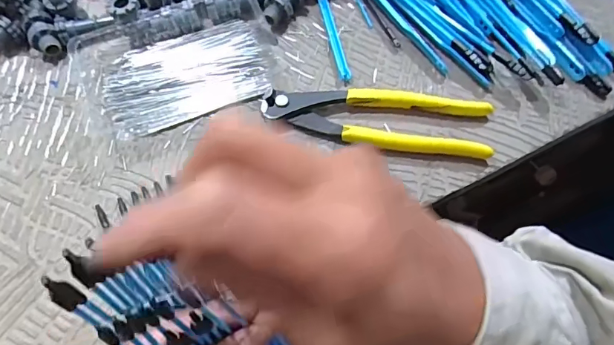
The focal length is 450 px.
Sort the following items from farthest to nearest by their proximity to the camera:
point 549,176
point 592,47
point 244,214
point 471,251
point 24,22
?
point 549,176, point 24,22, point 592,47, point 471,251, point 244,214

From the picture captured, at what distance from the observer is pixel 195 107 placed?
1.167 ft

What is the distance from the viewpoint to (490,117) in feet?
1.075

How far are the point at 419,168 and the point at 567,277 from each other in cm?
13.1

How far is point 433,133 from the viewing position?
1.080 ft

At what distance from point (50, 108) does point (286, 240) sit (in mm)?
317

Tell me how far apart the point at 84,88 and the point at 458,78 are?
0.296m

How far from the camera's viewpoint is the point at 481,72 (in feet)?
1.101

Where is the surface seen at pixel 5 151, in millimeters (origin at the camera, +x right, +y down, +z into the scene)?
(-225, -16, 347)

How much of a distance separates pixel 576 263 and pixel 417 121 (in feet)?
0.535

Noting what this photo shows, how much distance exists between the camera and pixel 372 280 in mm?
125

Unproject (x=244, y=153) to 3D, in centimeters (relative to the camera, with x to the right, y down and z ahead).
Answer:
(-1.8, -0.5, 13.3)

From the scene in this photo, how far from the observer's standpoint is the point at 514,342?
0.169 meters

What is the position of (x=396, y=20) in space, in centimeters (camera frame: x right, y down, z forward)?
(7.4, -12.5, 36.6)

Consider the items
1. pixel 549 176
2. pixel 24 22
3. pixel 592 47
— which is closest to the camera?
pixel 592 47

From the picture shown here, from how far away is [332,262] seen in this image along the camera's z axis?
122mm

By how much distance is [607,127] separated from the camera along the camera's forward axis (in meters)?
0.825

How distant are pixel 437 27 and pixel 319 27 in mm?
97

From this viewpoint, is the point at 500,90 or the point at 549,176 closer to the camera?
the point at 500,90

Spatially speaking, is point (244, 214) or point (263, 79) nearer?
point (244, 214)

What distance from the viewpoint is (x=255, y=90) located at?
35.7 cm

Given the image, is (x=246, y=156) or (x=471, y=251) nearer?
(x=246, y=156)

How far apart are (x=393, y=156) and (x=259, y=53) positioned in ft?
0.466
